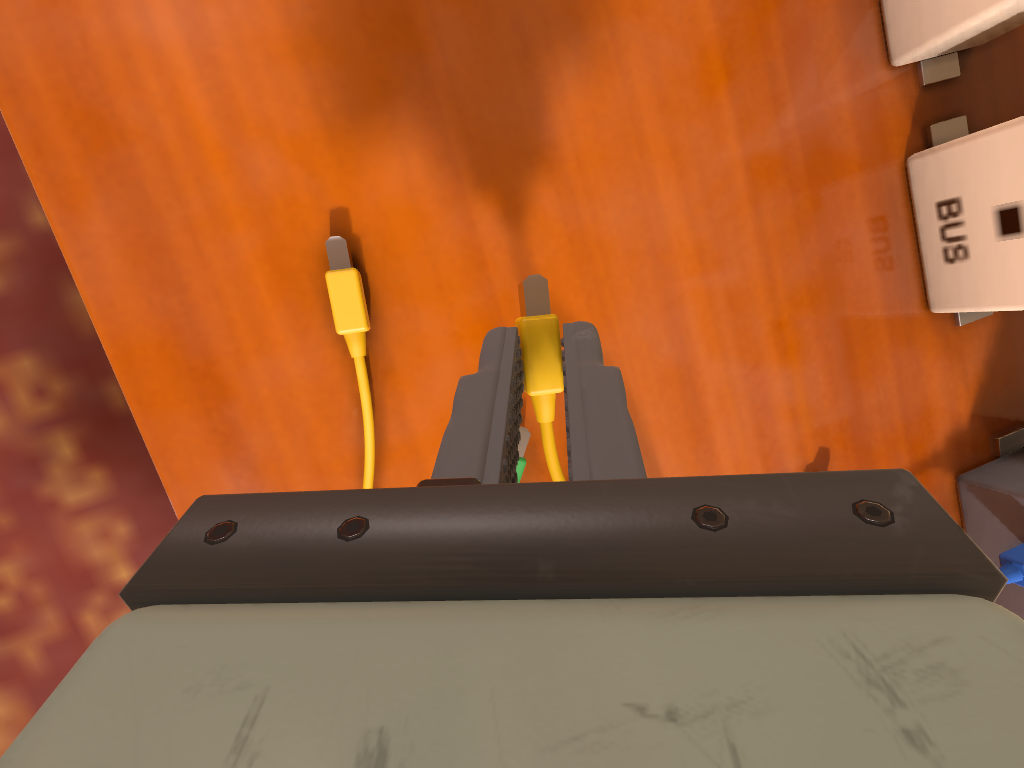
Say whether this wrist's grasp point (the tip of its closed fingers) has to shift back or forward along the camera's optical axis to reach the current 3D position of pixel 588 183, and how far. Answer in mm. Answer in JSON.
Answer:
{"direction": "forward", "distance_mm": 71}

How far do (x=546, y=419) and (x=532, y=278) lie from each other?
0.047 meters

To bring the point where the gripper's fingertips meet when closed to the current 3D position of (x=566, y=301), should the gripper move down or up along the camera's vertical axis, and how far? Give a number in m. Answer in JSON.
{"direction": "up", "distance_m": 0.028}

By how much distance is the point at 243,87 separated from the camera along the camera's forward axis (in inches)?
7.93

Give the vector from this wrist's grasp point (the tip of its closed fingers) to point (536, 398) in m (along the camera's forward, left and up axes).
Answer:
(0.006, 0.002, -0.015)

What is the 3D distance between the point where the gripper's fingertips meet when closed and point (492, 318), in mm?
73

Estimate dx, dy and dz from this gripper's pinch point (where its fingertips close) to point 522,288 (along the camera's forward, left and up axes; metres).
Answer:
(0.000, 0.006, 0.021)

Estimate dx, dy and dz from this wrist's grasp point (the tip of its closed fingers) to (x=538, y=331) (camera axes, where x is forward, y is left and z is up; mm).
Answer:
(-1, 1, 6)

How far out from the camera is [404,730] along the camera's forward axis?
4.9cm

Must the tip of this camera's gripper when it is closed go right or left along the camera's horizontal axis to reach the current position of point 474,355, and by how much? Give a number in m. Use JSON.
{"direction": "left", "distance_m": 0.027}

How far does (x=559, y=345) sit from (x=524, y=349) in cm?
1.2

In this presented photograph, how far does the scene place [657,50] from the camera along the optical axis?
0.768 feet

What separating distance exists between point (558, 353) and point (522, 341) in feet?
0.041

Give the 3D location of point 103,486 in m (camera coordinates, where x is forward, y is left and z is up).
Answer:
(0.922, 0.747, -0.187)

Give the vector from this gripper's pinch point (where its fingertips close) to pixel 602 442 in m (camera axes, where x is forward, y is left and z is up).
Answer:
(-0.060, -0.009, -0.022)

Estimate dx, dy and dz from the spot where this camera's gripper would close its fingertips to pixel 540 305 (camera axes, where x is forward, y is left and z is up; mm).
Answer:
(0, 1, 15)

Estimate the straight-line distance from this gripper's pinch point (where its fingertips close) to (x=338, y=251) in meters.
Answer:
0.098

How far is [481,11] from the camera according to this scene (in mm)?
217

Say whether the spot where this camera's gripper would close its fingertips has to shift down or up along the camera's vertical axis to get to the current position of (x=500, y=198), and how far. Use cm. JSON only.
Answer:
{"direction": "up", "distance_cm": 7.3}

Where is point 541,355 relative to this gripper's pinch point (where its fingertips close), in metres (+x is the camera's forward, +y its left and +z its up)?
(0.000, 0.000, -0.001)
